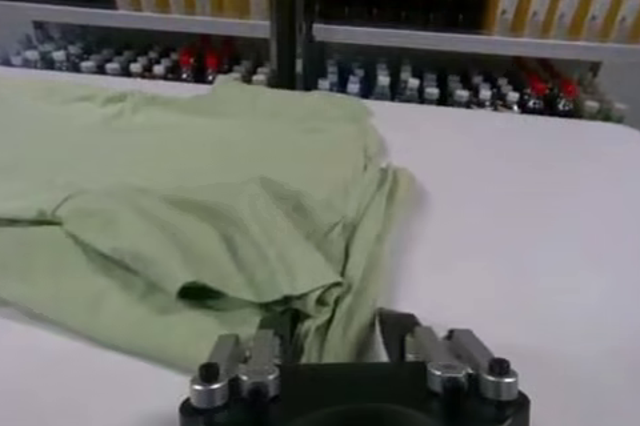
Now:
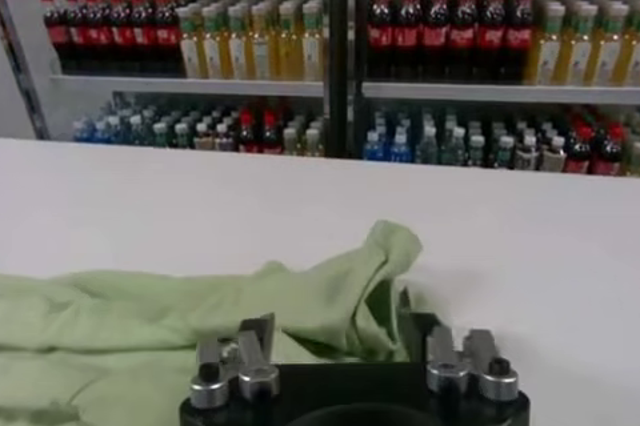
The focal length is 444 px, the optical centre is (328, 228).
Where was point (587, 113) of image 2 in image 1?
[542, 70]
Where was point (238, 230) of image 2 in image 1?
[147, 166]
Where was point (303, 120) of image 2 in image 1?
[250, 65]
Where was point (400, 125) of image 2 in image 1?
[353, 74]
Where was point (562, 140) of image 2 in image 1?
[516, 96]
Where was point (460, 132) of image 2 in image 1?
[415, 83]
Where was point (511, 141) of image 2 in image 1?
[466, 95]
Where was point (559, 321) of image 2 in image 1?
[511, 269]
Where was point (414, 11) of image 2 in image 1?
out of view
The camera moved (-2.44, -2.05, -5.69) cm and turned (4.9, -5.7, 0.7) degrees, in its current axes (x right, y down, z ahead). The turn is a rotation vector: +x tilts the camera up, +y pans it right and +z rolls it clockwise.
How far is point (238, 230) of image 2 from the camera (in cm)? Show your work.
Same point in image 1: (147, 166)
Lens distortion: small
With the camera's turn undone = (147, 166) rotated by (-4.9, 5.7, -0.7) degrees = (197, 208)
Shift in x = 197 - 238 = -41 px
Pixels from centre = 197 - 328 = -131 px
Depth = (focal length × move right - pixels from centre × move ahead) / shift = (444 × (-2.44) - (-131) × (-5.69)) / (-41) = (-1083.36 - 745.39) / (-41) = -1828.75 / (-41) = 44.6 cm
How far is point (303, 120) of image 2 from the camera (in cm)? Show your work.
Same point in image 1: (250, 65)
Lens distortion: small
With the camera's turn undone = (250, 65) rotated by (-4.9, 5.7, -0.7) degrees = (295, 109)
Shift in y = 109 - 120 = -11 px
Pixels from centre = 109 - 228 = -119 px
Depth = (focal length × move down - pixels from centre × move ahead) / shift = (444 × (-2.05) - (-119) × (-5.69)) / (-11) = (-910.2 - 677.11) / (-11) = -1587.31 / (-11) = 144.3 cm
